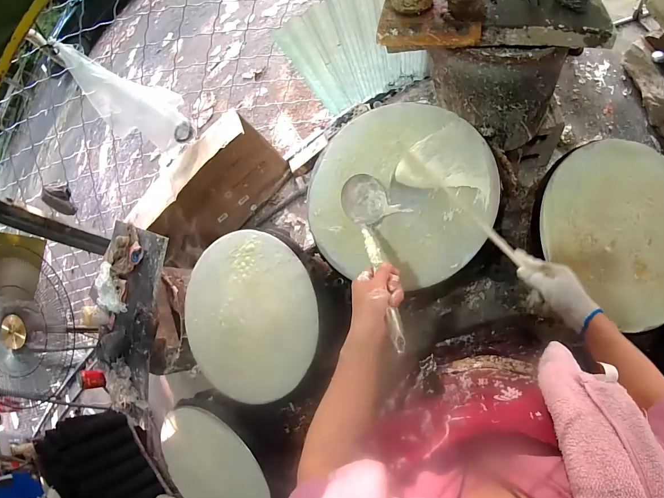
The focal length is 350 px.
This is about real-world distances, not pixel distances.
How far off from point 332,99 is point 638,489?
1.499 meters

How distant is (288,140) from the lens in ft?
5.929

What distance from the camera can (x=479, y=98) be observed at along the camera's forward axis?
734 millimetres

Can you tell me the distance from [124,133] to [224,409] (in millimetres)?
1042

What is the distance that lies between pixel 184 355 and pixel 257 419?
0.317 m

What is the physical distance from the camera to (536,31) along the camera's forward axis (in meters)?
0.493

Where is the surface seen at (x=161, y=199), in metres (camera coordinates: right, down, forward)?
(-0.712, -0.200, 1.301)

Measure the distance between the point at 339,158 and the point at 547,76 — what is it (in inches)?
21.11

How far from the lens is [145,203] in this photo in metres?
1.369

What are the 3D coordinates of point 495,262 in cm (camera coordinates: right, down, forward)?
(43.9, 3.7, 87.2)

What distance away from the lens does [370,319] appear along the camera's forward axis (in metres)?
0.468

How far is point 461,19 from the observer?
20.98 inches

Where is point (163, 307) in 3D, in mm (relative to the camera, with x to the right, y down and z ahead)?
(-545, 174, 1004)

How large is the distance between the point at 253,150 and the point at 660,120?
1.943m

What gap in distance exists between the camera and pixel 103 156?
2552 mm

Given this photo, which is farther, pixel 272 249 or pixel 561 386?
pixel 272 249

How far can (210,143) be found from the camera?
1281mm

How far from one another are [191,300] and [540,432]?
0.795 metres

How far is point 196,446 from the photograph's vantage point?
29.67 inches
